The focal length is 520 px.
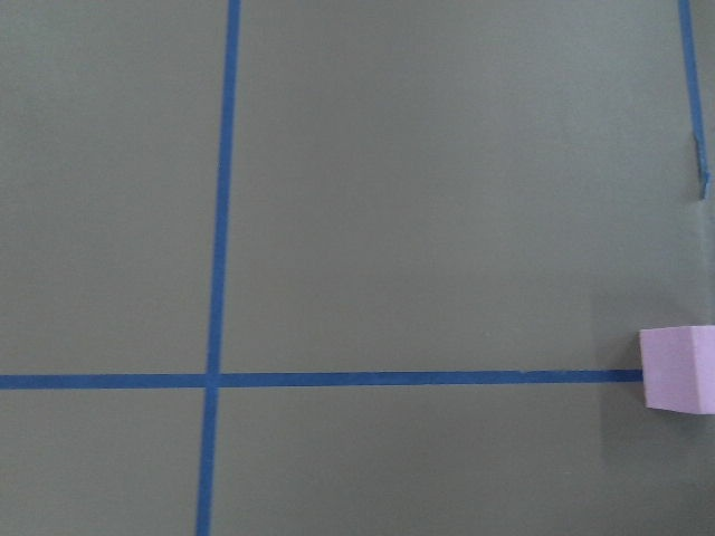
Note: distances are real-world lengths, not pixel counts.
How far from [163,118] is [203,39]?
0.07 meters

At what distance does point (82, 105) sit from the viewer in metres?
0.40

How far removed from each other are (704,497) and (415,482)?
228 mm

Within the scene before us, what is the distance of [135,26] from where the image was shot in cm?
41.2

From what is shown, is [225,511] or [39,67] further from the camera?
[39,67]

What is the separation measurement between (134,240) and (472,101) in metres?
0.29

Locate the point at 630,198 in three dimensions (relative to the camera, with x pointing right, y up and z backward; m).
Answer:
(0.228, 0.060, -0.433)

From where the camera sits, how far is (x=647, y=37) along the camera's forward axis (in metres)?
0.46

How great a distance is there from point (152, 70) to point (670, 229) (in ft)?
1.45

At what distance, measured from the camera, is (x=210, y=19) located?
1.373 ft

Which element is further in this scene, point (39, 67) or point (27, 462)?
point (39, 67)

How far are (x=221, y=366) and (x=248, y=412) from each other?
3.9 centimetres

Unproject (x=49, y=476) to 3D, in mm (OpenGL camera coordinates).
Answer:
(-217, -145, -363)

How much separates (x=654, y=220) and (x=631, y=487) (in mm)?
214

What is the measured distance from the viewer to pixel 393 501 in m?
0.38

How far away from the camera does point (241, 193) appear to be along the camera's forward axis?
1.322ft

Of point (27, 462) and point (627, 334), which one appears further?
point (627, 334)

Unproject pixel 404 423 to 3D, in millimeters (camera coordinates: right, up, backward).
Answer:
(36, -115, -389)

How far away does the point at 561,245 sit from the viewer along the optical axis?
421 millimetres

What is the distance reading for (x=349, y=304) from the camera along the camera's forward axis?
1.308 ft

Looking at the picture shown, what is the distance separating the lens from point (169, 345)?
0.38 metres
